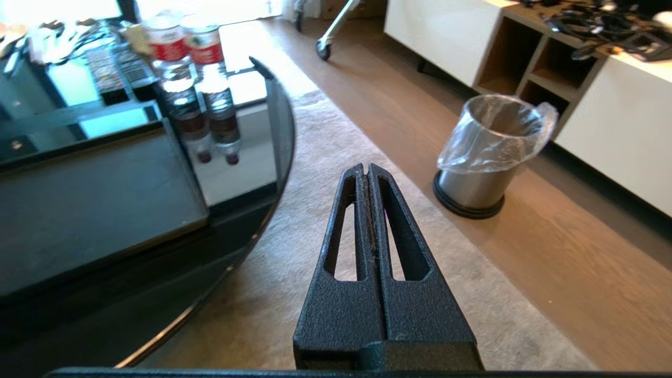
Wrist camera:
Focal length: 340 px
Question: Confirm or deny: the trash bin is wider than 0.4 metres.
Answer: no

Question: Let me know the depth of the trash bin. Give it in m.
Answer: 0.863

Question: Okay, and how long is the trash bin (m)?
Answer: 0.366

